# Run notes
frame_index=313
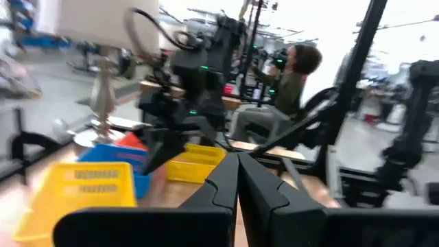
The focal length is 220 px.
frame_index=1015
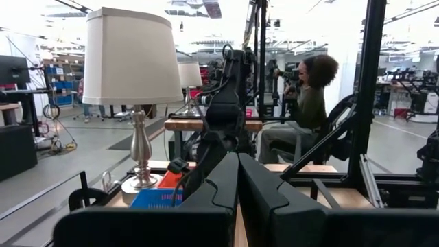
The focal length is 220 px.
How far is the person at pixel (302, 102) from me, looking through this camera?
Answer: About 72.4 inches
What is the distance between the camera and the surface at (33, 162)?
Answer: About 116.4 inches
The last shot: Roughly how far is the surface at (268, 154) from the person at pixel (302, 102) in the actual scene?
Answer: About 21.1 inches
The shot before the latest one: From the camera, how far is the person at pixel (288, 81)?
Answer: About 70.9 inches
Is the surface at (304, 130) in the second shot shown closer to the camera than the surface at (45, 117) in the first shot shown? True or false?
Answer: True
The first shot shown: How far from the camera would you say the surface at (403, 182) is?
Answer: About 27.8 inches
